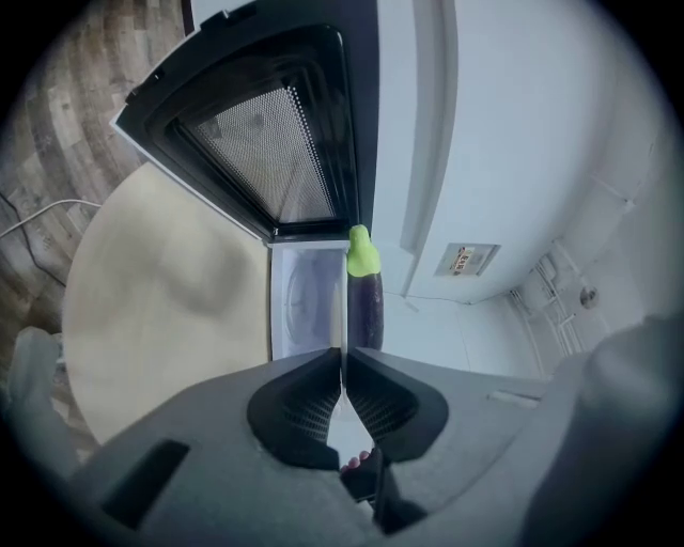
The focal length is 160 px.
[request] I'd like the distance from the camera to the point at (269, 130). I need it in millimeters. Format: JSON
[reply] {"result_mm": 110}
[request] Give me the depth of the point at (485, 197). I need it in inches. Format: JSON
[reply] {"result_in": 32.2}
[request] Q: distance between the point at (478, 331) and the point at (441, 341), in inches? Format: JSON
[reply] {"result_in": 20.0}
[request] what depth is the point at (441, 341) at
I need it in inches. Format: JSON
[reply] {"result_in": 59.7}
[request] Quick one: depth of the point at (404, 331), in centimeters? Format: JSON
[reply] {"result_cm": 164.0}
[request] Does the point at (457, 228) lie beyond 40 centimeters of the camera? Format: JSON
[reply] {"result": true}
